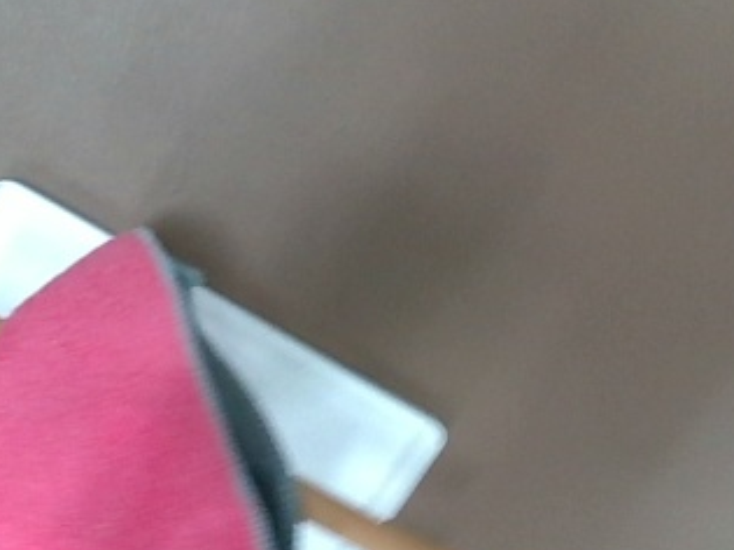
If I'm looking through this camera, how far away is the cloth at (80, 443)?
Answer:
30 centimeters.
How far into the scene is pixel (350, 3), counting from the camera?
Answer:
41 centimeters.
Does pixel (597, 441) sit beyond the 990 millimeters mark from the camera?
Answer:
No.
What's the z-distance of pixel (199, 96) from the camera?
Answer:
40 centimeters.
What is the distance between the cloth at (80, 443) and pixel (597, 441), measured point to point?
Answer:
28 centimeters.
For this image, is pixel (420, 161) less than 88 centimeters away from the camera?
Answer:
Yes.
